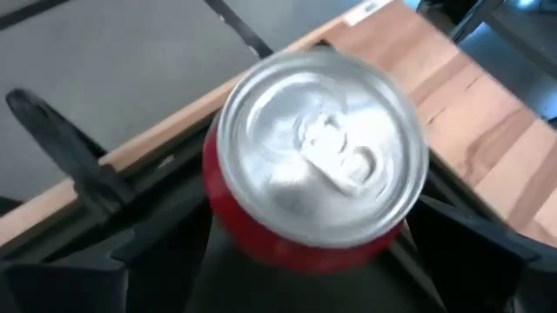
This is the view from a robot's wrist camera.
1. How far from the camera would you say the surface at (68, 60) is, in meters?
1.115 m.
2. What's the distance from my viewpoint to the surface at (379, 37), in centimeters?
23.4 cm.
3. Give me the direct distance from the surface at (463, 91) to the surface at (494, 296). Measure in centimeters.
19.8 cm.
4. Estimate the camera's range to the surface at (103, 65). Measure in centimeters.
111.8 cm.
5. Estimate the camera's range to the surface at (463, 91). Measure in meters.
0.220 m.
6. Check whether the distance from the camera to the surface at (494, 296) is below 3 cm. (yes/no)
No.
